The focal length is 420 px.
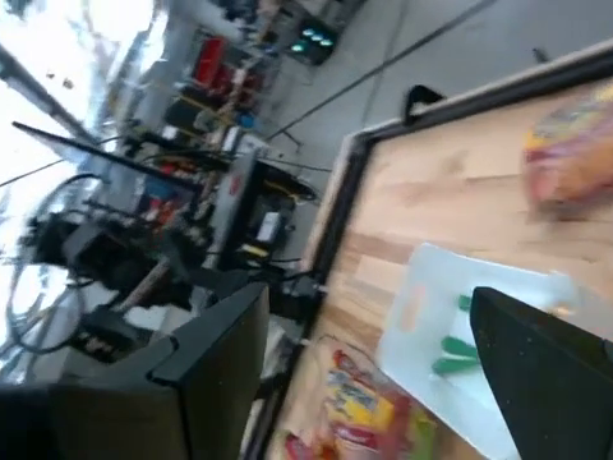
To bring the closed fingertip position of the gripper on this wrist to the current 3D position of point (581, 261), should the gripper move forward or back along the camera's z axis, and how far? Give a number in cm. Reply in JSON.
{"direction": "forward", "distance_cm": 23.9}

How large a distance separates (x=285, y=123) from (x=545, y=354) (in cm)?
583.2

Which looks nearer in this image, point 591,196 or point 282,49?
point 591,196

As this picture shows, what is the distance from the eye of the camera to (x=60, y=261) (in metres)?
0.478

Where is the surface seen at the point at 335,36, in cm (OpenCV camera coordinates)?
(36.6, -240.9, 515.5)

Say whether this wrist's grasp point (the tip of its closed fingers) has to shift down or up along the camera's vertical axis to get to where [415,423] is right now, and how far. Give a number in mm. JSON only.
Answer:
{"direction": "down", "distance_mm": 171}

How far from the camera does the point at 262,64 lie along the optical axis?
5.369 m

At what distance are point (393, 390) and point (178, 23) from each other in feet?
17.755

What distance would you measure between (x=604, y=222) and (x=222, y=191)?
52.31 inches

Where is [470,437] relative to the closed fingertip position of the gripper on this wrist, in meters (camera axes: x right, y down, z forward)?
(0.103, 0.134, 0.189)

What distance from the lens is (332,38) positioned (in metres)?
5.155

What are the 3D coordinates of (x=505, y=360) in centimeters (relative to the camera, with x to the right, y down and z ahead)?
(4.2, 2.8, 8.5)

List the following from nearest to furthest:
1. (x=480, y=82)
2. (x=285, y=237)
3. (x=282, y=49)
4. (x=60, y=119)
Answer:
(x=480, y=82), (x=285, y=237), (x=60, y=119), (x=282, y=49)

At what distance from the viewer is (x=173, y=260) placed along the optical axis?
1.468ft

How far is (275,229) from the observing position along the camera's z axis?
374.3 centimetres

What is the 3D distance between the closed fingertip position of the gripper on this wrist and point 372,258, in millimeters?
587

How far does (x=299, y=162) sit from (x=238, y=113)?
1.229 m

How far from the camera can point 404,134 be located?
2.405 ft

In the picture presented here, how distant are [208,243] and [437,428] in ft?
1.057

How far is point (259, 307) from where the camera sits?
0.308 feet

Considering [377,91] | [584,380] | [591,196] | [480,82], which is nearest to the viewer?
[584,380]

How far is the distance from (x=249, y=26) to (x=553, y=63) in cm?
530.4

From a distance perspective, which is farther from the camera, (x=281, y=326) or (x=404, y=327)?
(x=281, y=326)

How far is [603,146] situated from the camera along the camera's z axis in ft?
1.038

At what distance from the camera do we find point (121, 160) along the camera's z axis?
101.0 centimetres

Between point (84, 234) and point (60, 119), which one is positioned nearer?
point (84, 234)

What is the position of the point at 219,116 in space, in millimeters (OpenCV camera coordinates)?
(-1060, -1383, 5168)
